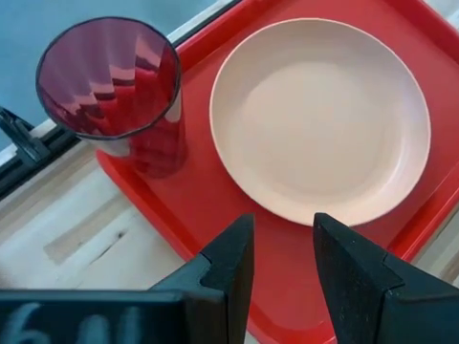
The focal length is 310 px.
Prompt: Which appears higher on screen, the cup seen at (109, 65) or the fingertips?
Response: the cup seen at (109, 65)

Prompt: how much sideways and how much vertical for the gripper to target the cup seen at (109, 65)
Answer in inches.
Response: 5.0 to the left and 2.1 up

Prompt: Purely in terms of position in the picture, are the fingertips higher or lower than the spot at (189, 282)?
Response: higher

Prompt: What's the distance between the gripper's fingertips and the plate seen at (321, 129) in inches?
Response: 11.0

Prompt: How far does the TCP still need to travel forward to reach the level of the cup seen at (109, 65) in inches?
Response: 6.1

